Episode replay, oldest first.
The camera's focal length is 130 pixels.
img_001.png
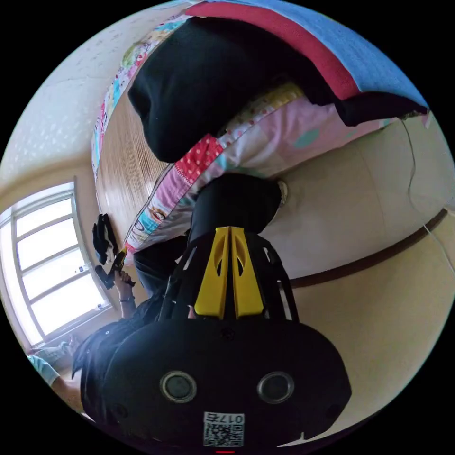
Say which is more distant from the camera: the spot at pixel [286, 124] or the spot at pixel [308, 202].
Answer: the spot at pixel [308, 202]
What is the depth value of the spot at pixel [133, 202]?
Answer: approx. 483 mm
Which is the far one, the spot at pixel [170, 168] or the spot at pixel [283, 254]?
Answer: the spot at pixel [283, 254]
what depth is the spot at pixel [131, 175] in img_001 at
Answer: approx. 442 mm
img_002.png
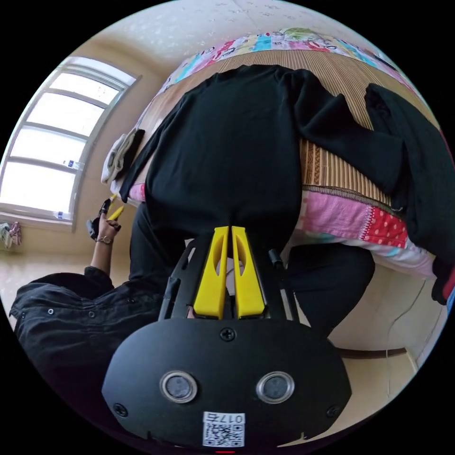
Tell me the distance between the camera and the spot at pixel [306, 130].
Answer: approx. 131 mm
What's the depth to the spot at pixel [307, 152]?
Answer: approx. 138 mm
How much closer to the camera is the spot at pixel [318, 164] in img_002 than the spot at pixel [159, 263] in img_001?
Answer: 610 mm
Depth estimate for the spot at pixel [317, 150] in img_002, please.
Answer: approx. 130 mm
